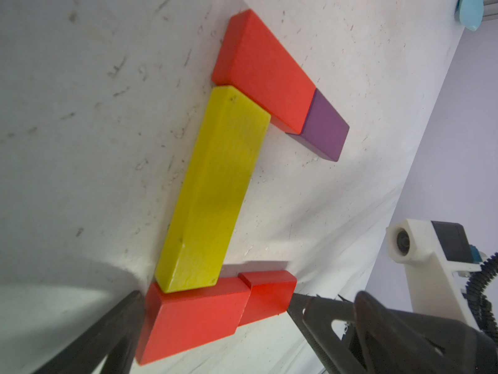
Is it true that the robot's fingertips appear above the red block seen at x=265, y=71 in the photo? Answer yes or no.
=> No
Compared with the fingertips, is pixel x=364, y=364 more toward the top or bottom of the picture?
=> Bottom
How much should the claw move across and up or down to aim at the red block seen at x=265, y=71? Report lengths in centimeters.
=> 0.6 right / 8.8 up
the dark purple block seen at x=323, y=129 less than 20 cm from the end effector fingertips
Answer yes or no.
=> Yes
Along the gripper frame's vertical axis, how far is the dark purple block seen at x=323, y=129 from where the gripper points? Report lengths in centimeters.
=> 5.5 up
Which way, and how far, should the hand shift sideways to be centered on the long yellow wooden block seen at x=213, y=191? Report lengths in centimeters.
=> 1.7 left
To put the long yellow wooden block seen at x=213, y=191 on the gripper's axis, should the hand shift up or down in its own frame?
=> up
